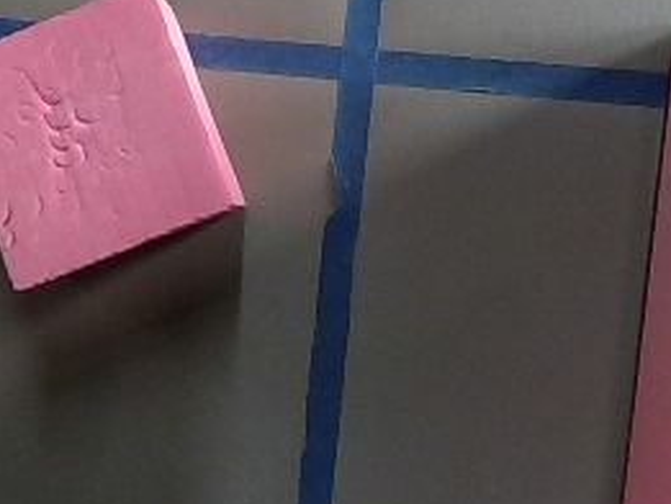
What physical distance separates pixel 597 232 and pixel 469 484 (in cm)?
8.1

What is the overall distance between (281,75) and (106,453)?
123mm

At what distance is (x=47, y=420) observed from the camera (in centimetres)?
35.0

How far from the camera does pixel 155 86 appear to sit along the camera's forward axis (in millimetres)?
291

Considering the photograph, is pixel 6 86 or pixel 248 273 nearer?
pixel 6 86

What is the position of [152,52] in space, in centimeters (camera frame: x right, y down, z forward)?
(-4.5, -5.0, 29.0)

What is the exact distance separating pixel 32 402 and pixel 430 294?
0.122 meters

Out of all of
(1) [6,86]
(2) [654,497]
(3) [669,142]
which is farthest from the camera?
(3) [669,142]

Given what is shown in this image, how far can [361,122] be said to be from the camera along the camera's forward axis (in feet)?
1.149

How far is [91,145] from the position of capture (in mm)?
291

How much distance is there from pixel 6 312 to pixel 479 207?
143 mm

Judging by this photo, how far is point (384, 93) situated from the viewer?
350 millimetres

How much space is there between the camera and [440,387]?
35.4 centimetres

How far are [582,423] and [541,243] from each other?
52mm

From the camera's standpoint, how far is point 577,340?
1.163 ft

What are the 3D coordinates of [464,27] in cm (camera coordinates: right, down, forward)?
(3.7, -6.6, 35.0)

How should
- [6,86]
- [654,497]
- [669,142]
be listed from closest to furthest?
[6,86] < [654,497] < [669,142]

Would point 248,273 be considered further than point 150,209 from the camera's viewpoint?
Yes

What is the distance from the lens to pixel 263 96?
34.9 cm

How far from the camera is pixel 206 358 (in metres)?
0.351

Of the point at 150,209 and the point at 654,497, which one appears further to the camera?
the point at 654,497

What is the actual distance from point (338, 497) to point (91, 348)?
8.4cm

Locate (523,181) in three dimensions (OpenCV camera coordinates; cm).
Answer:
(5.3, -2.1, 35.3)
